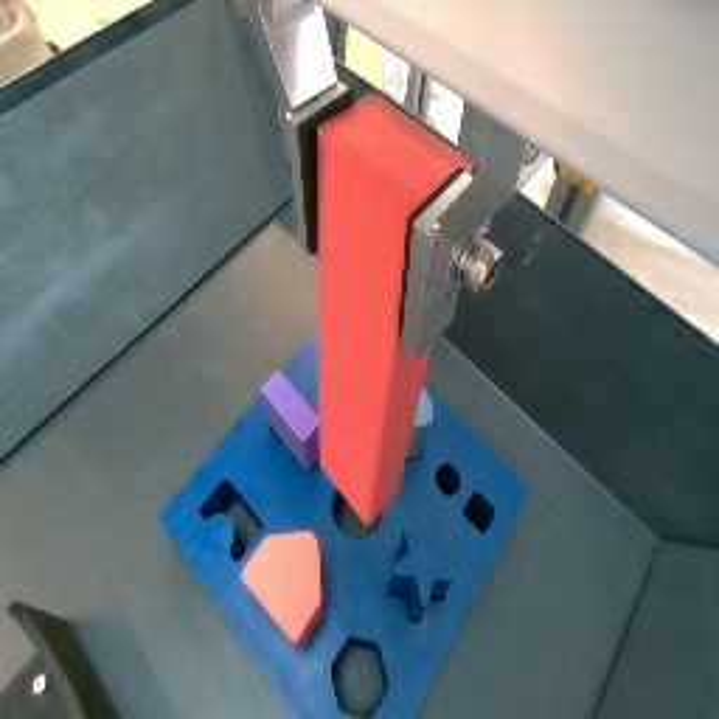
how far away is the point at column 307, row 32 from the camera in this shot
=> 0.122 metres
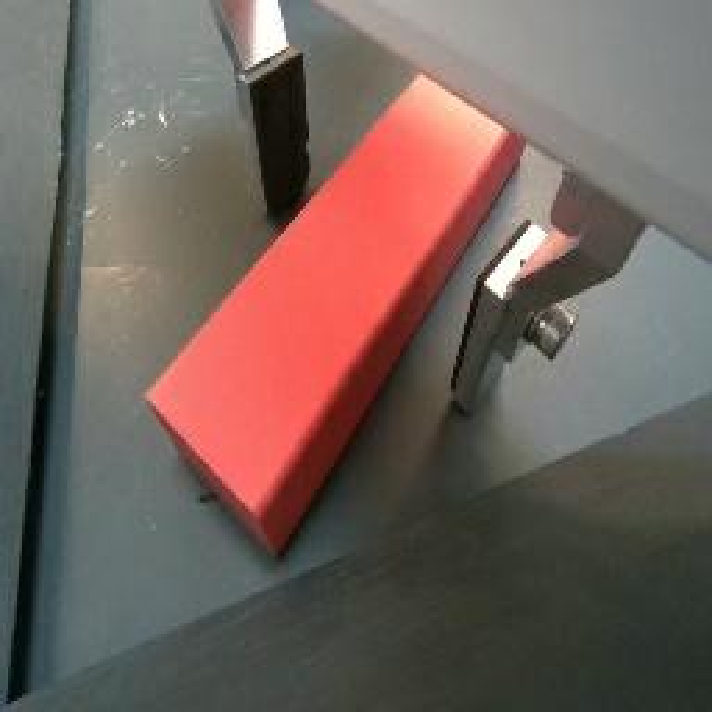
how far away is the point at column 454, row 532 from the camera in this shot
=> 0.097 metres
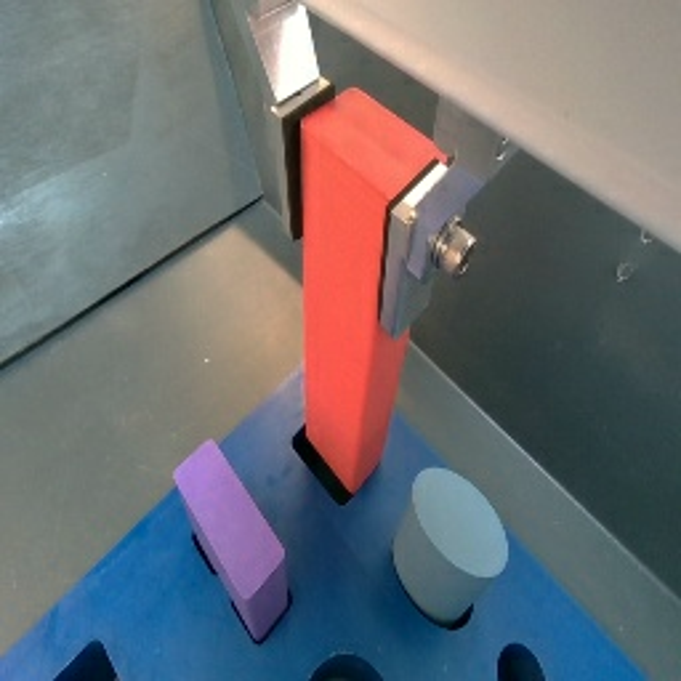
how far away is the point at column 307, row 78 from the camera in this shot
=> 0.125 metres
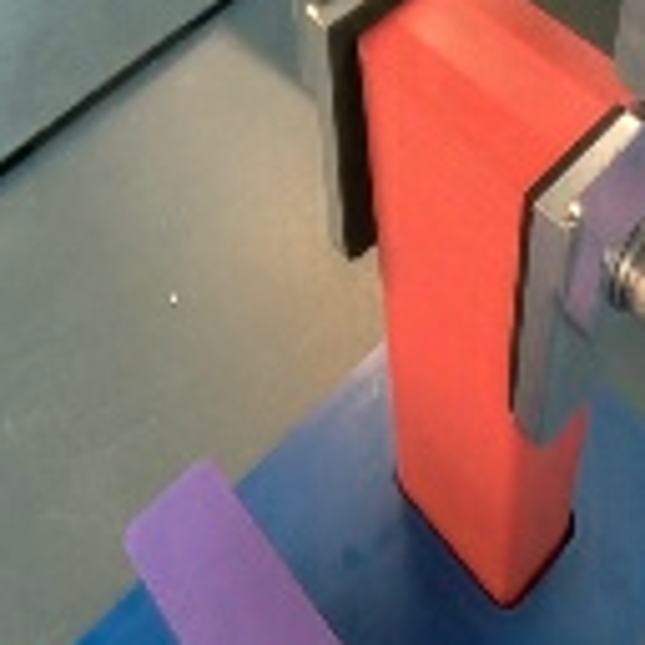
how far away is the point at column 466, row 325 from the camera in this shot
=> 0.136 metres
